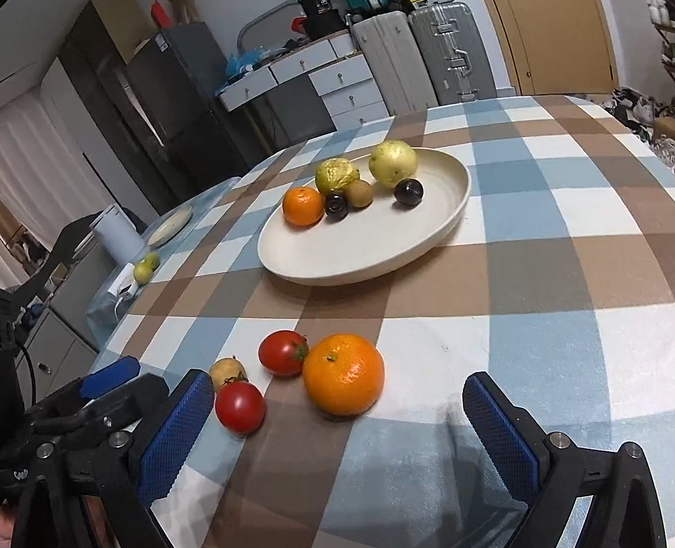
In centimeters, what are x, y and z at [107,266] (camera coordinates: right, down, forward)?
(-103.3, -5.1, 108.9)

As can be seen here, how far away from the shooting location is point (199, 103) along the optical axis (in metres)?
1.818

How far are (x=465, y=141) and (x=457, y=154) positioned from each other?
41mm

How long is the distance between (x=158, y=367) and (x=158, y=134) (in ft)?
8.732

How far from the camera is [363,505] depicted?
0.111m

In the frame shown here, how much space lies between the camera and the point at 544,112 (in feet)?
1.093

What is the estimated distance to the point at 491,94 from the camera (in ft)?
4.647

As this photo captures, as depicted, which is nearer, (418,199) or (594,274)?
(594,274)

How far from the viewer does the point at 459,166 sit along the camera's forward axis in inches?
9.61

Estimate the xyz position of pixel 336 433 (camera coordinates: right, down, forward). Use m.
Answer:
(-0.001, 0.083, 0.146)

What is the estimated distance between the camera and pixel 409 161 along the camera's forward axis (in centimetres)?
26.9

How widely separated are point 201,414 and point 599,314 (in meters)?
0.200

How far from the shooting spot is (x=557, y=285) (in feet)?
0.494

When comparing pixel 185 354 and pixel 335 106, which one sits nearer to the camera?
pixel 185 354

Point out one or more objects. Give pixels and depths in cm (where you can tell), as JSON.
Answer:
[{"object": "small brown fruit", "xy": [227, 372], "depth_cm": 18.1}, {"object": "cream plate", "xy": [363, 264]}]

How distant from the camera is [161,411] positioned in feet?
0.250

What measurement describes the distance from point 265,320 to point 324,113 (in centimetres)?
234.3

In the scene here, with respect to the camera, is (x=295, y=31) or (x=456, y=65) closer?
(x=456, y=65)
